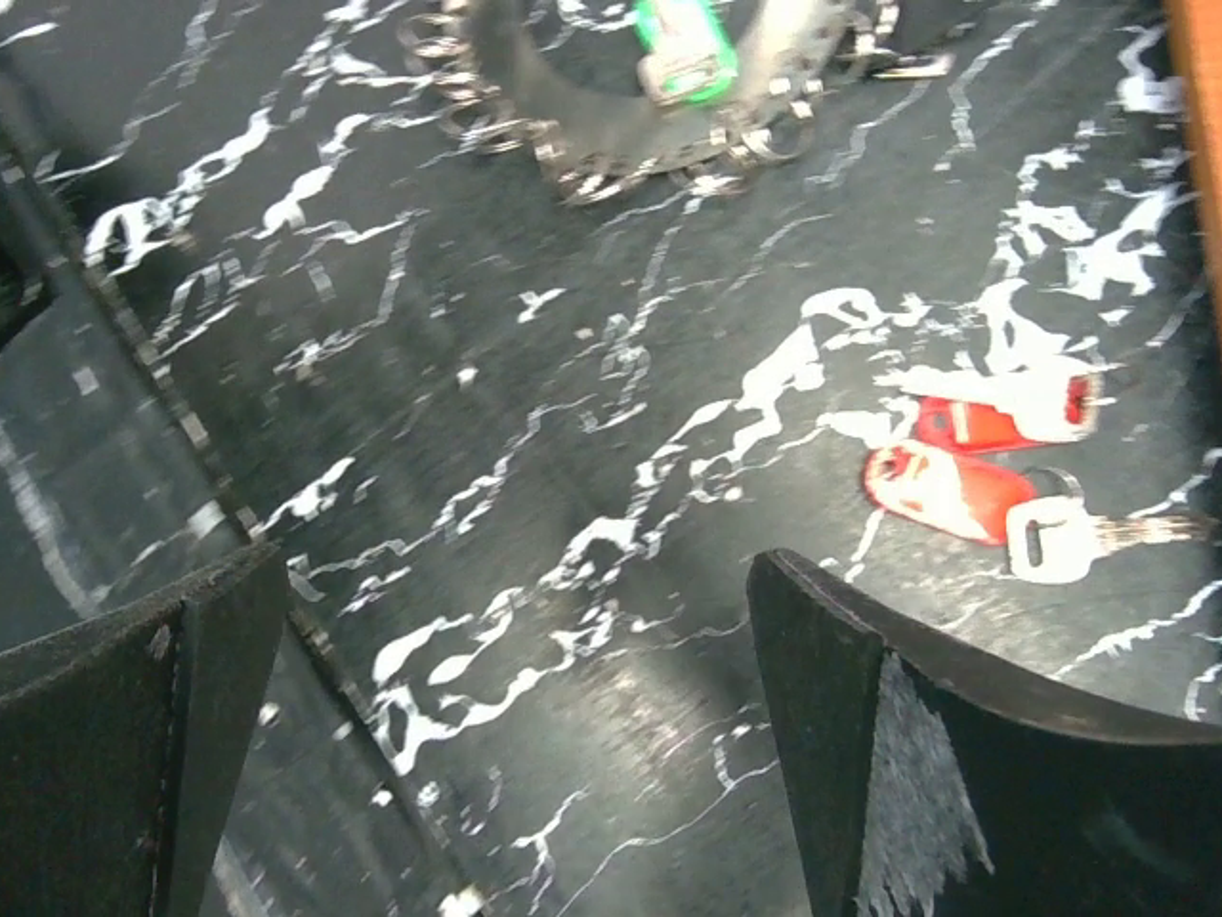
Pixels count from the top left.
If the arm on the image's right takes whichever of the two is further right, which does it take, the glossy green key at 688,65 or the red key at 951,491?
the red key

If a cursor moved straight across the picture from left to right, would it pass the red key at 951,491 before the glossy green key at 688,65?
no

If you convert top-origin pixel y to y-up coordinates using y' = height - y, which has the larger y', the glossy green key at 688,65 or the red key at 951,491?
the glossy green key

